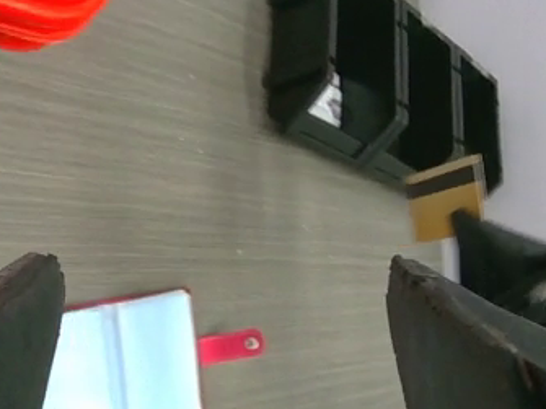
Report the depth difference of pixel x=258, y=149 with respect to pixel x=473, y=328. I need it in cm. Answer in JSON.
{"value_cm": 47.9}
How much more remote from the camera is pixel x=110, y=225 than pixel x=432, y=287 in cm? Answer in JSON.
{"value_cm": 32.4}
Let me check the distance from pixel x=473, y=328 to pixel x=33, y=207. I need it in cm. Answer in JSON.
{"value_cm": 35.5}
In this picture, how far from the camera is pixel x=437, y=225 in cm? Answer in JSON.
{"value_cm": 46.6}
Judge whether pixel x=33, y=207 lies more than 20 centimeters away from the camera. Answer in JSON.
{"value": true}
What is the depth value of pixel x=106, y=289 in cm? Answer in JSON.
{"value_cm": 43.7}
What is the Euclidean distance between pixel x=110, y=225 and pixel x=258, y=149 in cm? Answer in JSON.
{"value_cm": 18.0}
